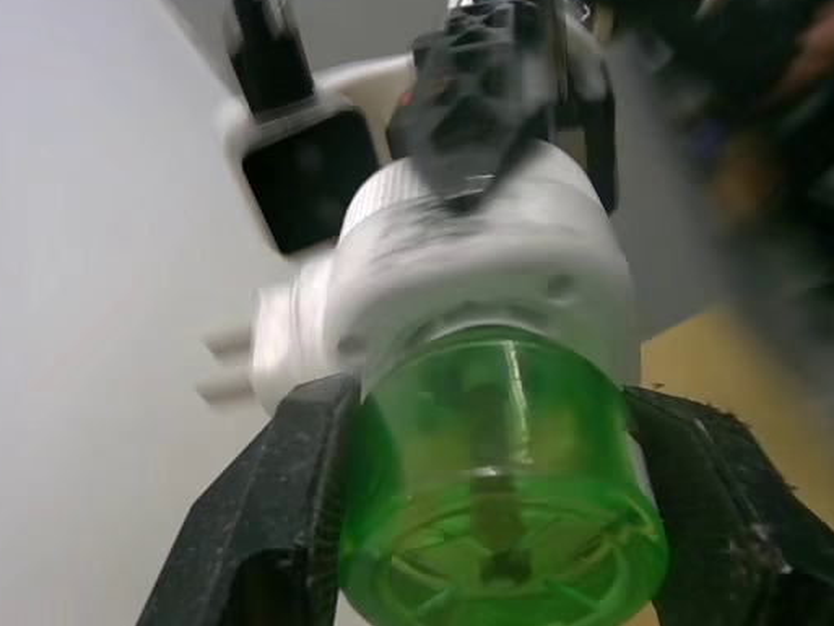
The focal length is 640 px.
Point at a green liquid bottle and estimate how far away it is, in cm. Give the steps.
Position in the image: (503, 532)
Edge pixels: (348, 491), (647, 491)
Size in pixels = 647 - 348 = 299 px
Real size ≈ 3.7 cm
Distance = focal length * real size / size in pixels = 640 * 3.7 / 299 = 7.9 cm
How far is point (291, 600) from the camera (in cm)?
6.4
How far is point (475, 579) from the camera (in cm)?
8.4
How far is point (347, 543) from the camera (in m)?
0.079
